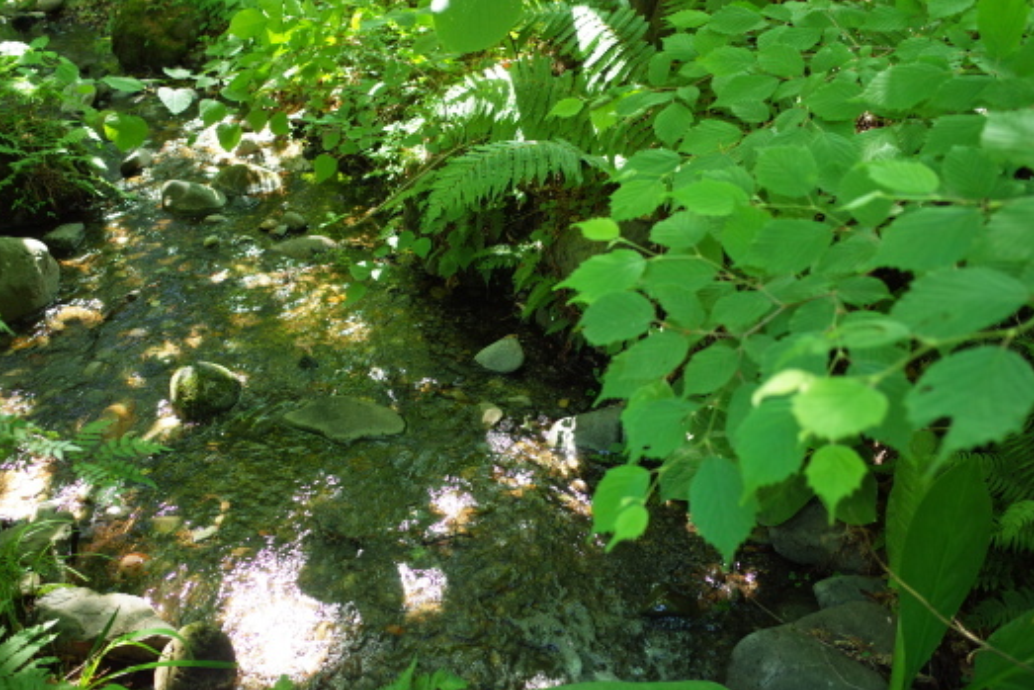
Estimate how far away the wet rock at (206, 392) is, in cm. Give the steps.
Opposite edges: (169, 389), (242, 389)
True size ≈ 34.2 cm
Size in the image = 242 − 169 = 73 px
Focal length ≈ 740 px
Distance from the camera = focal length × true size ÷ size in the image = 740 × 34.2 ÷ 73 = 346.7 cm
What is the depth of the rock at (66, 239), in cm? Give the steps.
Opposite edges: (42, 238), (85, 238)
True size ≈ 28.6 cm
Size in the image = 85 − 42 = 43 px
Distance from the camera = focal length × true size ÷ size in the image = 740 × 28.6 ÷ 43 = 492.2 cm
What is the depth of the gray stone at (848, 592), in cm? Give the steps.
Opposite edges: (813, 595), (884, 583)
True size ≈ 23.1 cm
Size in the image = √((884 − 813)² + (595 − 583)²) = 72 px
Distance from the camera = focal length × true size ÷ size in the image = 740 × 23.1 ÷ 72 = 237.4 cm
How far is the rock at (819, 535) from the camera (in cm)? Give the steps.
Opposite edges: (786, 521), (866, 573)
True size ≈ 33.3 cm
Size in the image = √((866 − 786)² + (573 − 521)²) = 95 px
Distance from the camera = focal length × true size ÷ size in the image = 740 × 33.3 ÷ 95 = 259.4 cm
